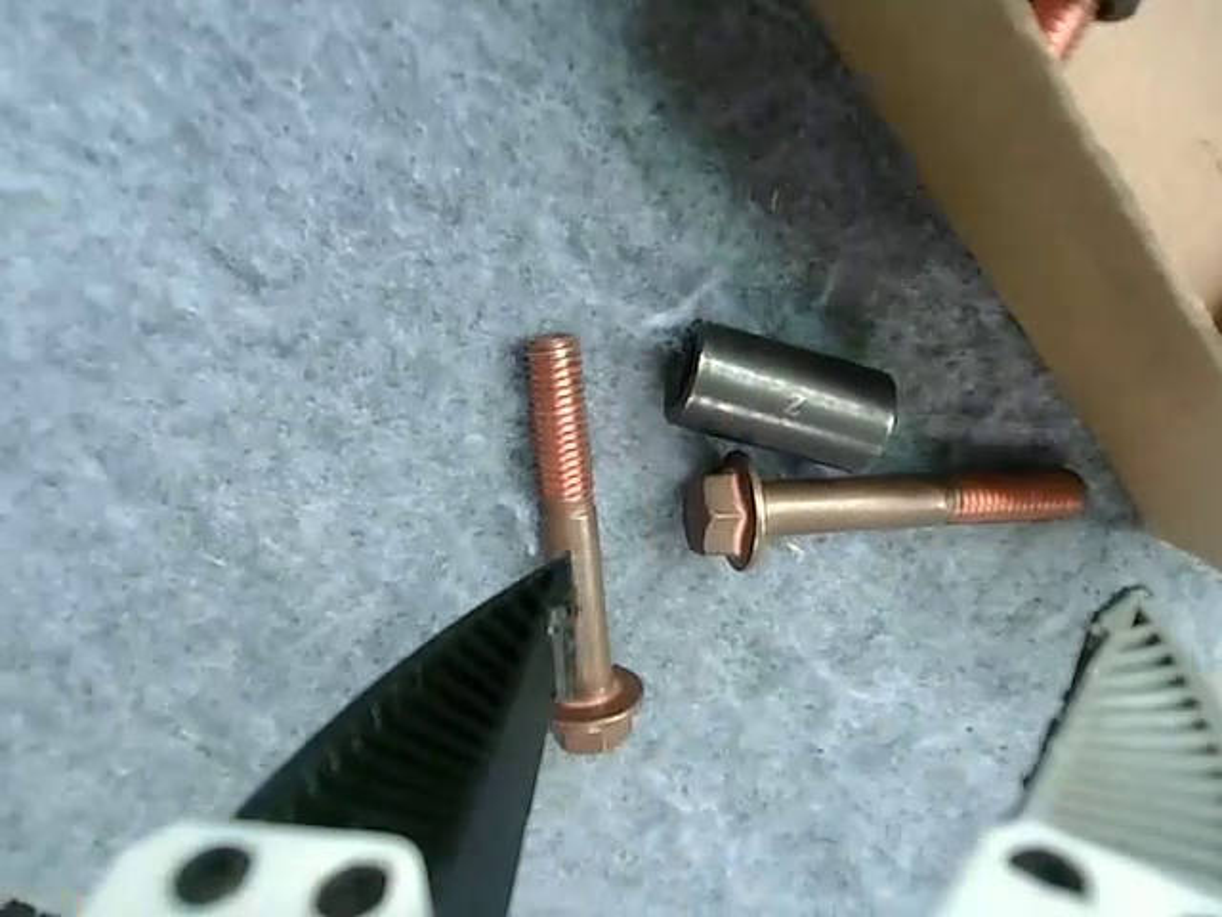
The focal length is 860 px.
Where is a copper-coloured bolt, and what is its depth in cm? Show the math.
Position in the image: (600, 692)
Edge pixels: (571, 337), (600, 751)
Span in pixels = √((600 − 571)² + (751 − 337)²) = 415 px
Physical span ≈ 7.7 cm
Distance from the camera = focal length × physical span ÷ span in pixels = 860 × 7.7 ÷ 415 = 16.0 cm
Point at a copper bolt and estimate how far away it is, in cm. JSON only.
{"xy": [736, 511], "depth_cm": 14.3}
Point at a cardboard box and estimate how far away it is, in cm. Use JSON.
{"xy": [1075, 170], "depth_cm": 10.1}
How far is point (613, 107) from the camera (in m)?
0.133
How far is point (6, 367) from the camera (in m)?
0.135
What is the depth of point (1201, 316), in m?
0.104
